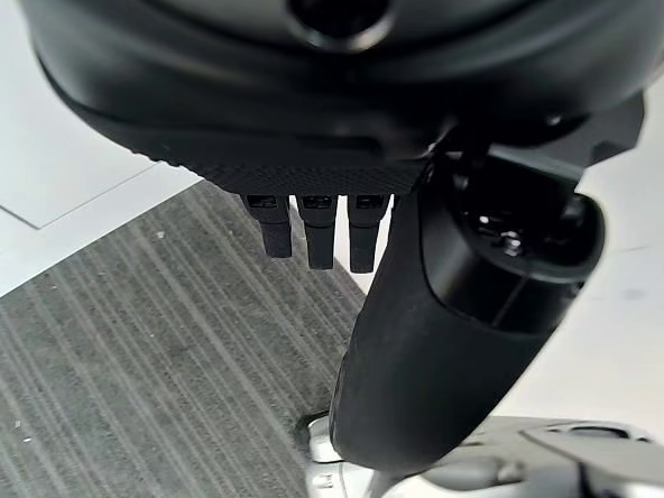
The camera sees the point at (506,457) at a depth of 4.4 inches.
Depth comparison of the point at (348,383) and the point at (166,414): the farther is the point at (166,414).
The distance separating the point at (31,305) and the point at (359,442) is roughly 26.6 inches.
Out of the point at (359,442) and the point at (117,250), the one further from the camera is the point at (117,250).
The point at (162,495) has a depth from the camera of 19.4 inches.
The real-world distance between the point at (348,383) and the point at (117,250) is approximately 24.4 inches.
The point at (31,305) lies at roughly 21.9 inches from the camera.
